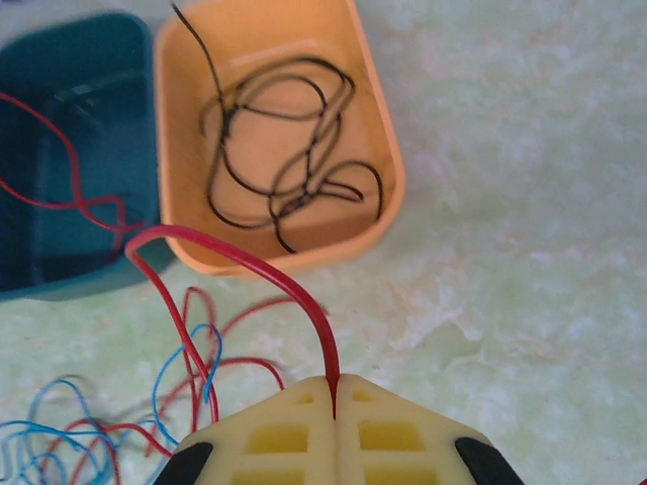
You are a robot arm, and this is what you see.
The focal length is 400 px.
Query: Say the depth of the surface at (17, 249).
(A) 71 cm (B) 33 cm
Result: B
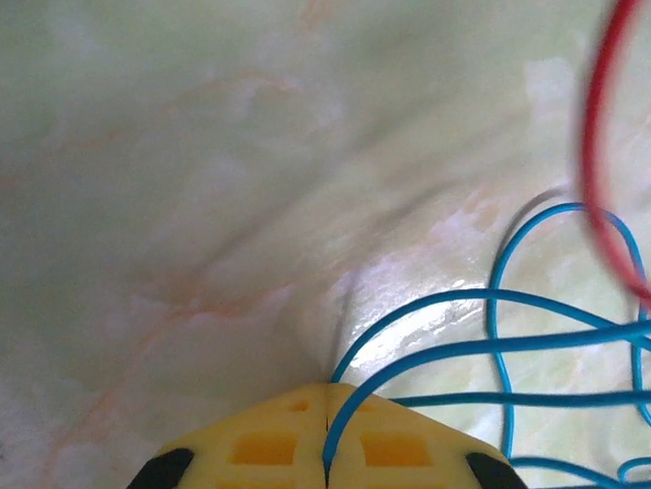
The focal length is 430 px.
Query: Say the depth of the surface at (395, 61).
(A) 1 cm (B) 2 cm (C) 4 cm (D) 8 cm
Result: D
